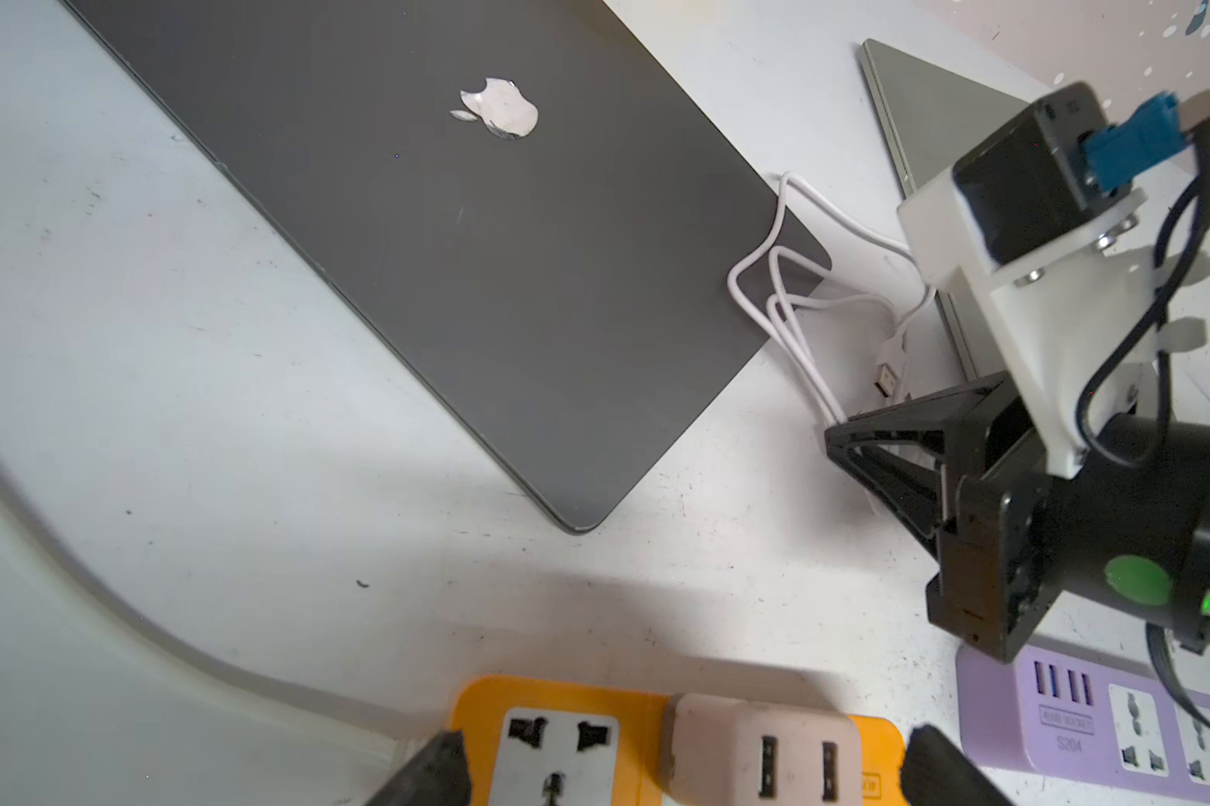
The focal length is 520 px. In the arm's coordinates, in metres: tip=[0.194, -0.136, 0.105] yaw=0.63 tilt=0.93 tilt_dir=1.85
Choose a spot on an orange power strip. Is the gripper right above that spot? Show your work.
Orange power strip: at (559, 701)
Spot straight below the gripper: (585, 726)
Offset right in the picture ≈ -0.008 m
Offset up in the picture ≈ 0.006 m
Picture right, in the arm's axes = (cos(yaw), sin(yaw)) = (cos(0.63), sin(0.63)) = (0.808, 0.589)
Picture up, in the arm's axes = (-sin(yaw), cos(yaw)) = (-0.589, 0.808)
Move = offset right · picture right + offset up · picture up = -0.008 · (0.808, 0.589) + 0.006 · (-0.589, 0.808) = (-0.010, 0.000) m
New position = tip + move = (0.194, -0.136) + (-0.010, 0.000) = (0.184, -0.136) m
Length of the move = √((-0.010)² + 0.000²) = 0.010 m
Lined up (within 0.02 m)? 0.010 < 0.02, so yes
